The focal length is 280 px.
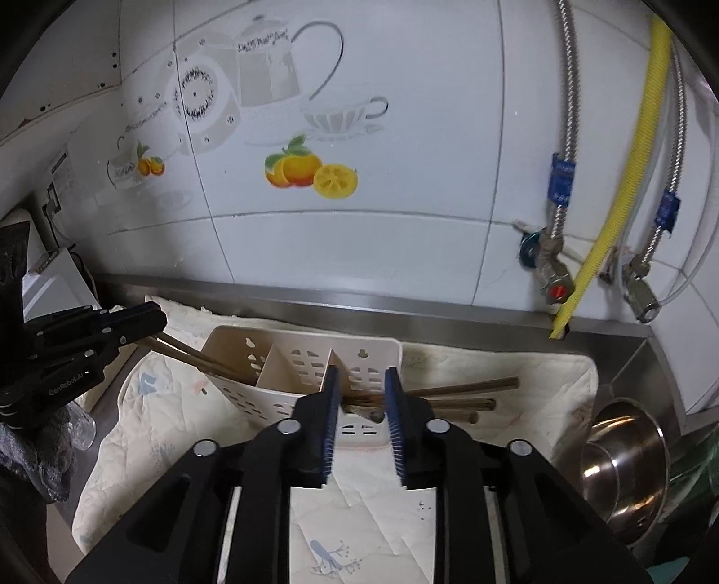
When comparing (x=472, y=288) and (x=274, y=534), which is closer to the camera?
(x=274, y=534)

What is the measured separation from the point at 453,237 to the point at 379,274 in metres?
0.097

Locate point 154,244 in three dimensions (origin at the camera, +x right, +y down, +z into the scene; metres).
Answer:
(-0.349, -0.104, 0.370)

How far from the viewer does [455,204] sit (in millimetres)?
241

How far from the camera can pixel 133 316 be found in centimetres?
14.3

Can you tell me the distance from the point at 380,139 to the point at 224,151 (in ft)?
0.568

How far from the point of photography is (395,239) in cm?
28.4

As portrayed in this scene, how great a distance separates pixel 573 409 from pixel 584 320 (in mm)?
131

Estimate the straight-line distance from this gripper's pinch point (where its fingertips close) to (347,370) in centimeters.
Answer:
16.2

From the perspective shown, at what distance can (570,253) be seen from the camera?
9.21 inches

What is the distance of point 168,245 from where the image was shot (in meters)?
0.365

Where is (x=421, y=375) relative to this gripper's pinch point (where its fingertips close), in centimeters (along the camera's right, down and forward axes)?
(8.1, 5.4, 21.7)

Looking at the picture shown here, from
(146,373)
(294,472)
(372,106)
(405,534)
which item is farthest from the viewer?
(146,373)

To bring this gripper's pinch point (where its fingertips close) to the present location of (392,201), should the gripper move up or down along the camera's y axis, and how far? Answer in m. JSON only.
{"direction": "up", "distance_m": 0.138}

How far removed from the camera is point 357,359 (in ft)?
0.897

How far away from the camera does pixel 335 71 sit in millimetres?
176

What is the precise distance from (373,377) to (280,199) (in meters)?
0.218

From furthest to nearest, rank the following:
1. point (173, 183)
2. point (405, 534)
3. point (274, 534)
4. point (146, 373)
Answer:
1. point (146, 373)
2. point (173, 183)
3. point (405, 534)
4. point (274, 534)

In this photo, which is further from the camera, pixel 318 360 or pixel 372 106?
pixel 318 360

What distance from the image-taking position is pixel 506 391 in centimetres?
32.1

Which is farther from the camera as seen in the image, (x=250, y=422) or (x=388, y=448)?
(x=250, y=422)

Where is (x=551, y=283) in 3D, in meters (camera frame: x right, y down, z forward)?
(0.162, -0.019, 0.190)

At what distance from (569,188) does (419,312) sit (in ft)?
0.703

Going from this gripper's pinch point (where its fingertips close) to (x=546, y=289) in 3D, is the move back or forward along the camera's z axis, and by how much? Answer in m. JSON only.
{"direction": "forward", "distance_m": 0.067}

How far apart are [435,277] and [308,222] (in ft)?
0.509

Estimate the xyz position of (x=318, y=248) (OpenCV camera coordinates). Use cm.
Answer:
(-4.6, -6.6, 31.4)

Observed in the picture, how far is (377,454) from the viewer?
29.9 cm
